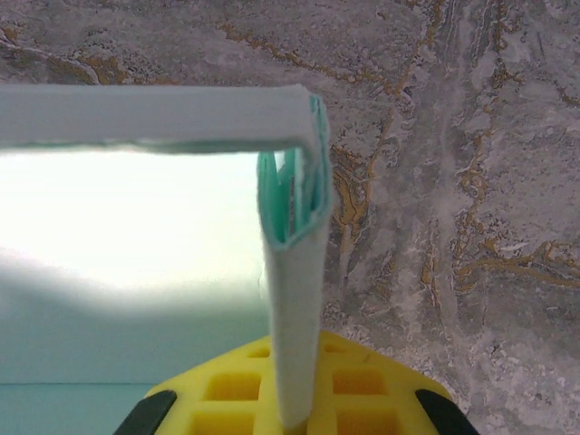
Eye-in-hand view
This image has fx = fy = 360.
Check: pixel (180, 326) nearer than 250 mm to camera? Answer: yes
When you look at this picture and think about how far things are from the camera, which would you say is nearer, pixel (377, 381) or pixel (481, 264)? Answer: Should be pixel (377, 381).
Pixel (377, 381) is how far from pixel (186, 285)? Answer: Estimated: 72 mm.
